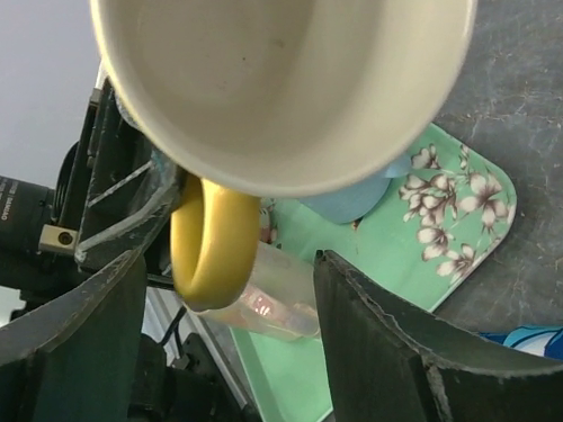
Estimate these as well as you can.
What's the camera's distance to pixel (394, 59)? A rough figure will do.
approximately 11cm
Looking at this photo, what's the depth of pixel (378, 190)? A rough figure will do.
approximately 47cm
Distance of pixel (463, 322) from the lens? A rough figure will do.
approximately 38cm
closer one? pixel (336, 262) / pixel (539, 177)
pixel (336, 262)
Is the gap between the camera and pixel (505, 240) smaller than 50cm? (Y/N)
Y
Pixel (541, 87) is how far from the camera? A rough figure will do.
approximately 41cm
